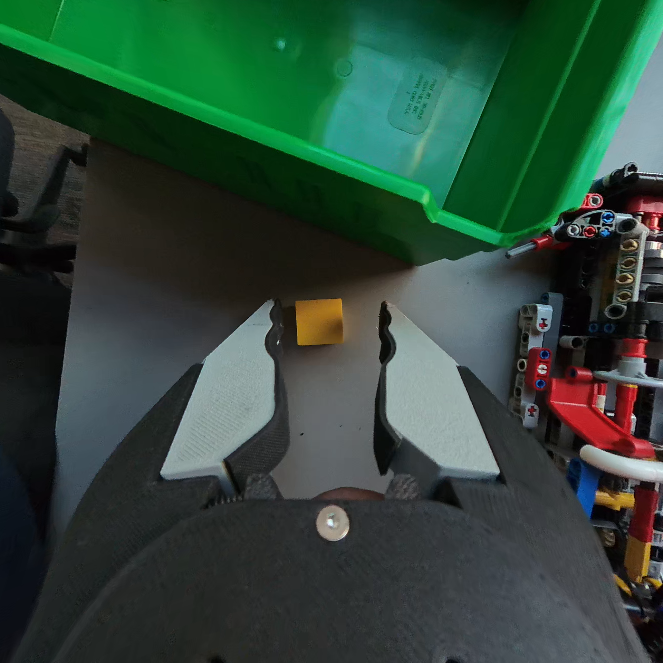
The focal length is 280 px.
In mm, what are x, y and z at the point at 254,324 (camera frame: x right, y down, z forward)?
(-31, -3, 113)

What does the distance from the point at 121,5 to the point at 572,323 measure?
0.329m

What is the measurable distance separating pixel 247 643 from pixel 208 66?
25.2 centimetres

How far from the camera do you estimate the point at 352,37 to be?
167 millimetres

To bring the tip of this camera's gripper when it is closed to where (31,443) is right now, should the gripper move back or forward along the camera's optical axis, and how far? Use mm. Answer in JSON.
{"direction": "forward", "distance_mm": 27}

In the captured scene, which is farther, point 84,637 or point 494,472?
point 494,472

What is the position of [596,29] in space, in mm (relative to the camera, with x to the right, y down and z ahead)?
(82, -93, 86)

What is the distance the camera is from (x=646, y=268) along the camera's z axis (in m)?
0.138

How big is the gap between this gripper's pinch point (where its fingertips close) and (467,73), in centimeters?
16.3

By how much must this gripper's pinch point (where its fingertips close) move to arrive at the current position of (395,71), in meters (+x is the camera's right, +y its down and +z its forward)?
(0.039, -0.142, 0.014)

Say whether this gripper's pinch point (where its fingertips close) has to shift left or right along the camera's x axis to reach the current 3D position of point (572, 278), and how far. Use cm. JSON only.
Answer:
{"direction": "right", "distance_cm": 13.4}

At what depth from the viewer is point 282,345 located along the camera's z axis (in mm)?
178

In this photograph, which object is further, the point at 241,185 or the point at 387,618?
the point at 241,185

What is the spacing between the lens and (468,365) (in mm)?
173

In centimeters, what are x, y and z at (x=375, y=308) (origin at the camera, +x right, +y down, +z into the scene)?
(2.8, -1.5, 17.5)

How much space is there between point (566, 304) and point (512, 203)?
102 mm

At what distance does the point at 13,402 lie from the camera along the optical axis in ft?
0.608

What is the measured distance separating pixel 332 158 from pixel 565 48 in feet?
0.343

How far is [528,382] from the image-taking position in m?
0.155

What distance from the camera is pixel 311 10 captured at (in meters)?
0.168

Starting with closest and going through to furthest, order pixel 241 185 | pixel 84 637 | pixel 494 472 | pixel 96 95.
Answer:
pixel 84 637
pixel 494 472
pixel 96 95
pixel 241 185

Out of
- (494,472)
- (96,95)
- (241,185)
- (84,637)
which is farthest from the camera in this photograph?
(241,185)

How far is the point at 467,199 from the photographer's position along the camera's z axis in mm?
136

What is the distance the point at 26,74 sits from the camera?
97mm

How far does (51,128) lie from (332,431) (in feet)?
4.409

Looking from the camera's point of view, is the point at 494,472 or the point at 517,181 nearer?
the point at 494,472

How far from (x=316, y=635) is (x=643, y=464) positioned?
14.4cm
